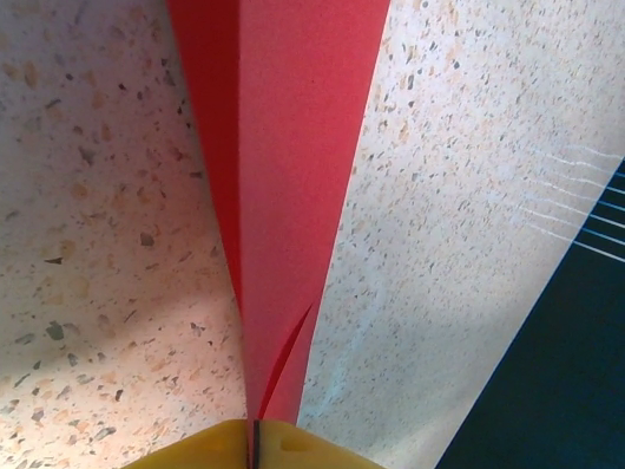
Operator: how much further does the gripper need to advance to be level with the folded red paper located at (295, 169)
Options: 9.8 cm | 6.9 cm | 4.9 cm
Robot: 4.9 cm
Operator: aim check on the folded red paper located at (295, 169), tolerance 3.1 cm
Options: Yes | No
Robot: No
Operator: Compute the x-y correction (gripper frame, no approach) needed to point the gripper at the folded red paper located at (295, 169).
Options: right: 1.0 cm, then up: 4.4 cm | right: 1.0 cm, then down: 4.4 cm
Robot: right: 1.0 cm, then up: 4.4 cm
